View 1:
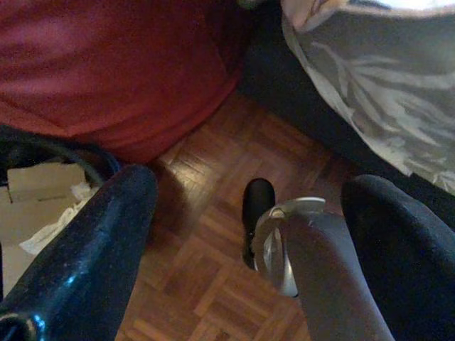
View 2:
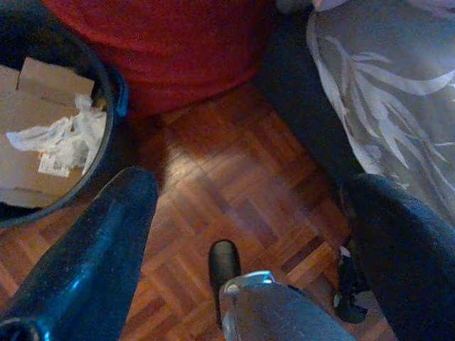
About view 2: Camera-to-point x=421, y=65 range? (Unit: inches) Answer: 12 in.
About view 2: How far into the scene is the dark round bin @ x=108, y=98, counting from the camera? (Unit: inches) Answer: Roughly 15 in.
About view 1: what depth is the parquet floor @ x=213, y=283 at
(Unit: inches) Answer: Estimated at 25 in.
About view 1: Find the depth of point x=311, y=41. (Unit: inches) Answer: Roughly 14 in from the viewpoint.
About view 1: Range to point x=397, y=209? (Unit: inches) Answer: Close to 3 in.
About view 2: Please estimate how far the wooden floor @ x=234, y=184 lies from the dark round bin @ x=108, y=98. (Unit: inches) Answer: Around 14 in.
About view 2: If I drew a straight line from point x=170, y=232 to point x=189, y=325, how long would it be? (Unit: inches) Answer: Just about 8 in.
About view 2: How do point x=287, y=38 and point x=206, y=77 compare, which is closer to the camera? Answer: Point x=287, y=38, it seems.
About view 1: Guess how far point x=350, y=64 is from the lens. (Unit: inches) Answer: It's 13 in away.
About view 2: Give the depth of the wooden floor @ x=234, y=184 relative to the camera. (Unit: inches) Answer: About 26 in.
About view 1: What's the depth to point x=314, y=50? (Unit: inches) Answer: Its depth is about 14 in.
